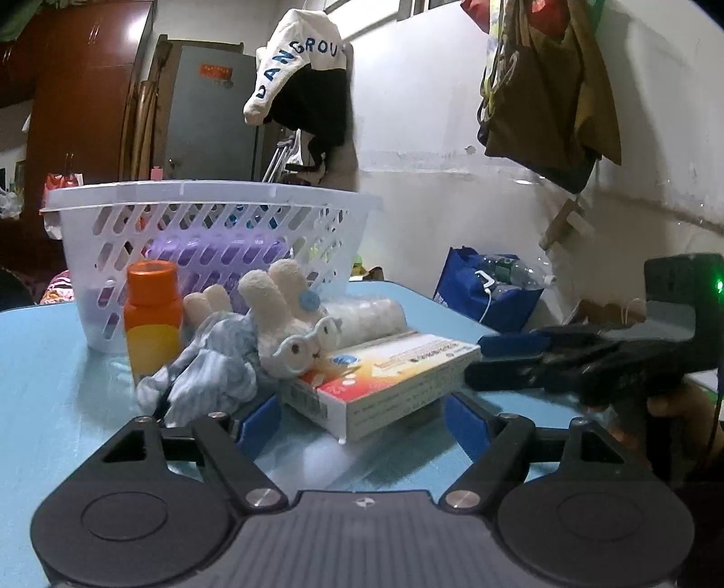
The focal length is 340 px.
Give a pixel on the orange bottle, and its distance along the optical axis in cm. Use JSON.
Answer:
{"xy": [152, 312], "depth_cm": 16.8}

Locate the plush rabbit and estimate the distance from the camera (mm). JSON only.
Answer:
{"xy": [290, 326], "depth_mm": 180}

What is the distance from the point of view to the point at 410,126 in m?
1.018

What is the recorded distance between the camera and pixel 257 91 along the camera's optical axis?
1036mm

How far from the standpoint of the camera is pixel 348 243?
0.286 m

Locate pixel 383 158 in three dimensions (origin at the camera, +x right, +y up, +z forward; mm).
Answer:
(77, 606, 1153)

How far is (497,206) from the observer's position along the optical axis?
31.84 inches

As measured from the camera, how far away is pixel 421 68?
0.918 m

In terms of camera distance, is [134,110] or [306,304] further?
[134,110]

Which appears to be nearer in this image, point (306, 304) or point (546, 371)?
point (546, 371)

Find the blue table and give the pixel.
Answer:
[54, 371]

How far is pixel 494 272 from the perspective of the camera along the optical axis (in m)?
0.754

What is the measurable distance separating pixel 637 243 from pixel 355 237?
25.02 inches

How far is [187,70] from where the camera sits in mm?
1743

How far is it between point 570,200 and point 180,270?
741mm

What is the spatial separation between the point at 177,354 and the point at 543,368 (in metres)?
0.210

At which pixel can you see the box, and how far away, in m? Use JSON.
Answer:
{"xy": [385, 376], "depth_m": 0.182}

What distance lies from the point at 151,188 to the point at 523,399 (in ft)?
1.041

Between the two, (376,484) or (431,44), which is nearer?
(376,484)

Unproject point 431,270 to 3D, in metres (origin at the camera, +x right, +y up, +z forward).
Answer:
(0.214, 0.163, 1.043)

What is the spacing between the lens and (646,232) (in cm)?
50.1
